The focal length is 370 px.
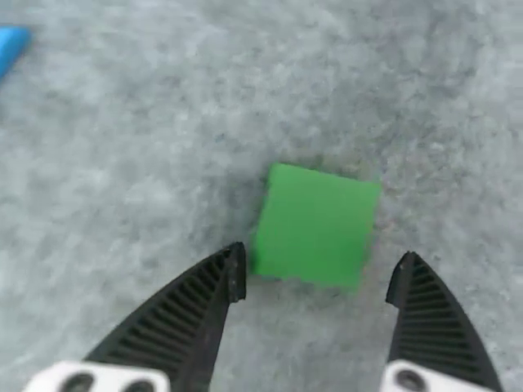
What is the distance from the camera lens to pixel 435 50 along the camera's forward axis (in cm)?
12.8

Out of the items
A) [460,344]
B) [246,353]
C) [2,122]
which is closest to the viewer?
[460,344]

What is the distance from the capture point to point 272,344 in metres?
0.133

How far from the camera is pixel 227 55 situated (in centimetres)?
11.8

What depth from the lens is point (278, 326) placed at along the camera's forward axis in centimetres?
13.2

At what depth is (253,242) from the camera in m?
0.124

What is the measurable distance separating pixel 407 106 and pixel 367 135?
17mm

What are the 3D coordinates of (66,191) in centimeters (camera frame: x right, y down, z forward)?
(-6.4, -0.2, 11.6)

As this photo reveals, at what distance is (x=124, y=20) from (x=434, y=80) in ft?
0.343

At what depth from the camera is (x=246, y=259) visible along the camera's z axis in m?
0.127

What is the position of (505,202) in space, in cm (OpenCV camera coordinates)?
(8.9, 0.3, 14.0)

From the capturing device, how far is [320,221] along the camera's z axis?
0.394 feet

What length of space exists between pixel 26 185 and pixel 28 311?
41 millimetres

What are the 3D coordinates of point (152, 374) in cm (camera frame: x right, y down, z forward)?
(-2.3, 3.5, 7.3)

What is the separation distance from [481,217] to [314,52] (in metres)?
0.087

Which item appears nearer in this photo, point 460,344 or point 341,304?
point 460,344

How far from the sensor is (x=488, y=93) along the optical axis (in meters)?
0.133

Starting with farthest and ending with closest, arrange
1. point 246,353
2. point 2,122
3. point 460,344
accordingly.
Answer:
point 246,353
point 2,122
point 460,344

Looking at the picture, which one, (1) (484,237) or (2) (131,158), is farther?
(1) (484,237)

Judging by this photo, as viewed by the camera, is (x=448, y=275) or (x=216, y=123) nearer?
(x=216, y=123)

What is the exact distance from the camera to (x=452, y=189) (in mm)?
136

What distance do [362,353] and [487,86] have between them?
10.8 centimetres

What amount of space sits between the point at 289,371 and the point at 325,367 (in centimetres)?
1.3
